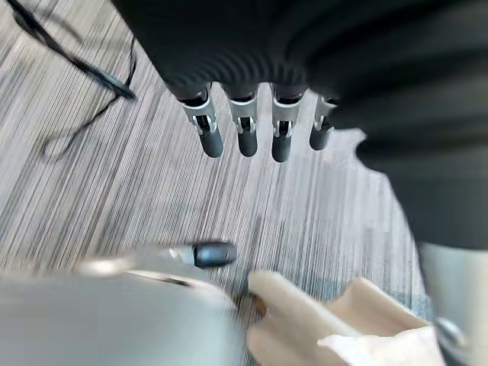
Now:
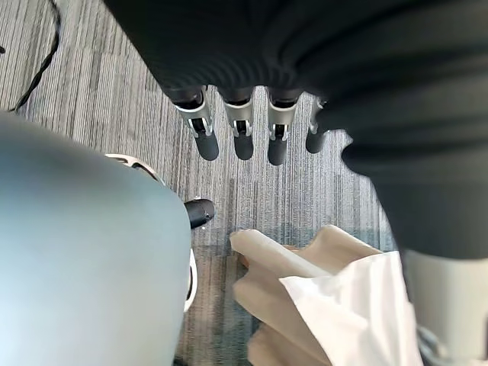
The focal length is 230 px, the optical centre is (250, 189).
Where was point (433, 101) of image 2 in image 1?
on the gripper
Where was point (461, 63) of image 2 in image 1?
on the gripper
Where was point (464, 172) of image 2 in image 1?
on the gripper
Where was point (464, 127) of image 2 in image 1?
on the gripper
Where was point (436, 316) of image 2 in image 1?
on the gripper
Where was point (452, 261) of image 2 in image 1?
on the gripper
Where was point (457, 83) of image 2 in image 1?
on the gripper
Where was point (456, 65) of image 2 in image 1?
on the gripper
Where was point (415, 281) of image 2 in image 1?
on the gripper
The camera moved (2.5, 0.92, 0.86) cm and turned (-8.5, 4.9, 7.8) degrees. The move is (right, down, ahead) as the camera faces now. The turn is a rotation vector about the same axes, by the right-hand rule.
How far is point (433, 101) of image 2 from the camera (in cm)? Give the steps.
In image 1: it moves with the camera, so can't triangulate
Depth ≈ 4.5 cm
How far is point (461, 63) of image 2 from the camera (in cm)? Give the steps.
In image 1: it moves with the camera, so can't triangulate
Depth ≈ 4.2 cm
